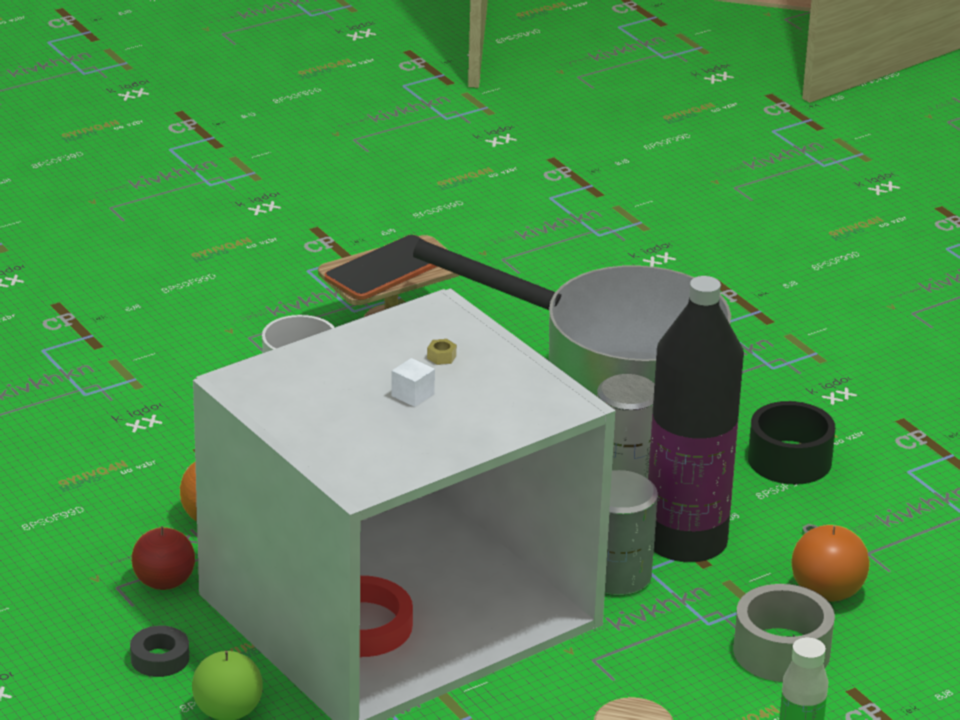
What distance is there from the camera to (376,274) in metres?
3.494

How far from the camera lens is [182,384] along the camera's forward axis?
3.446 meters

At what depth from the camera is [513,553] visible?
3172 millimetres

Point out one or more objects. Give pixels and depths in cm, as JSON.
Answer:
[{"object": "bottle", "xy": [695, 428], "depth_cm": 309.6}]

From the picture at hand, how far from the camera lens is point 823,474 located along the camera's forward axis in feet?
10.894

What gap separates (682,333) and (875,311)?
24.05 inches

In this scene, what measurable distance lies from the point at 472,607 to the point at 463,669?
0.331ft

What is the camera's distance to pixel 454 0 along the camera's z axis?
14.073ft

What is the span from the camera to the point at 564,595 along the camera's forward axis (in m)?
3.114

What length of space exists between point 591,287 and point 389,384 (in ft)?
1.752

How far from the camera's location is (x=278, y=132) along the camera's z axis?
395.1 centimetres

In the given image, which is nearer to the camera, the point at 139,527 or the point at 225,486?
the point at 225,486

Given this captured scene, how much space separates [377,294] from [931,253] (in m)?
0.716

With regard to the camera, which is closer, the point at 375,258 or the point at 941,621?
the point at 941,621

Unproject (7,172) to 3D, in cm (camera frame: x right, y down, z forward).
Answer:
(-59.1, -23.5, 384.5)

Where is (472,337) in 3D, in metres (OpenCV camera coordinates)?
(-0.007, -0.022, 3.059)

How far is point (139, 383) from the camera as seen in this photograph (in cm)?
344.5

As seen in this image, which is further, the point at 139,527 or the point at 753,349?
the point at 753,349
